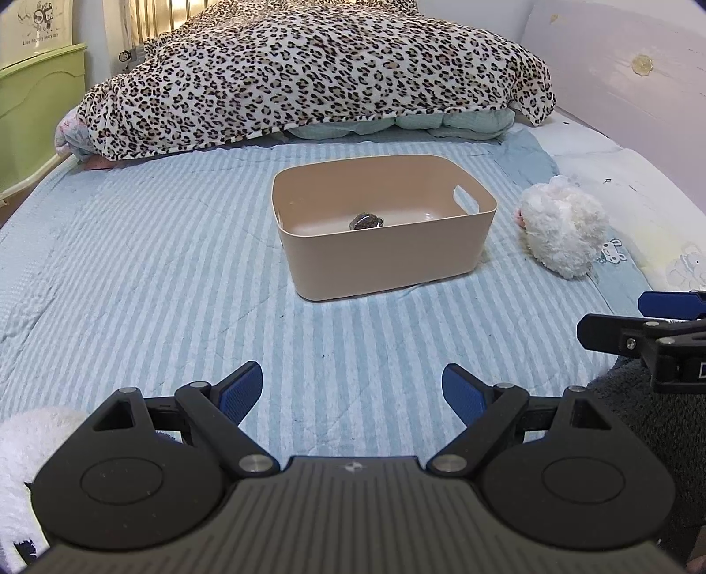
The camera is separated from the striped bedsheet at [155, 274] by 18in.
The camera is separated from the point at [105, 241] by 20in.
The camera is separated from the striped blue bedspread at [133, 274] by 18in.
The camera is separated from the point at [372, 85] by 28in.
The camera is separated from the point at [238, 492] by 2in.
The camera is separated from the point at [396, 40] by 26in.
